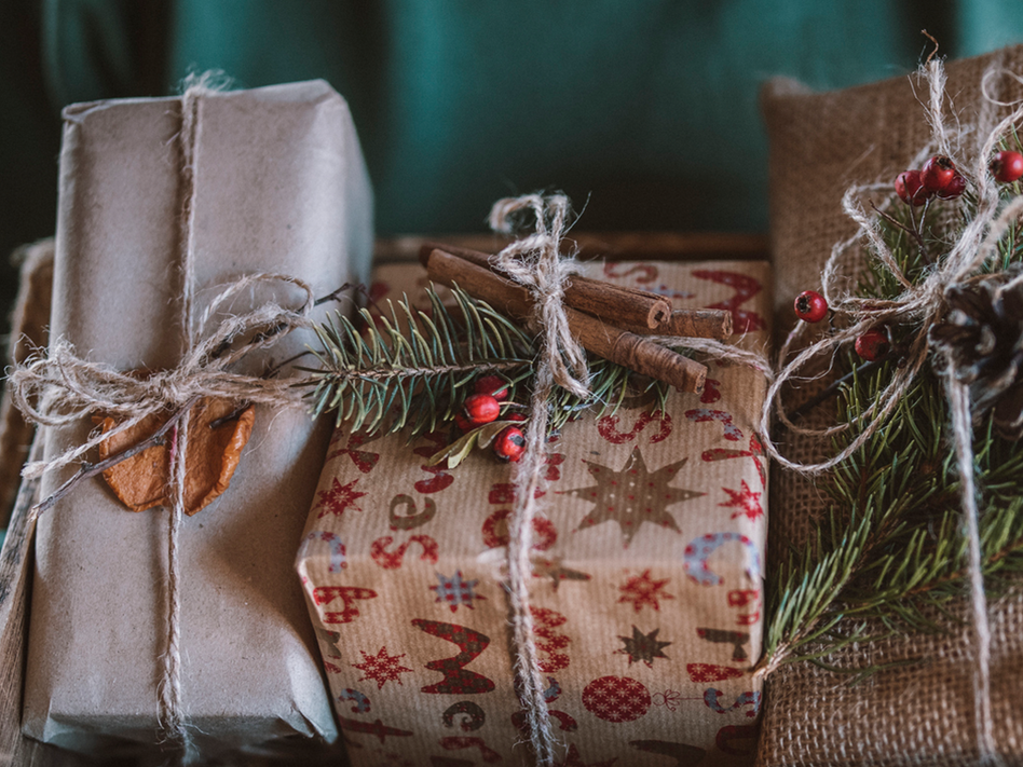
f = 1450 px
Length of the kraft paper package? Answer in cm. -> Around 19.1 centimetres.
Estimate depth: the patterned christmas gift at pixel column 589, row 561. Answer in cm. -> Around 37.5 centimetres.
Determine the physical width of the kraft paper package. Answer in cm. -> Around 7.7 centimetres.
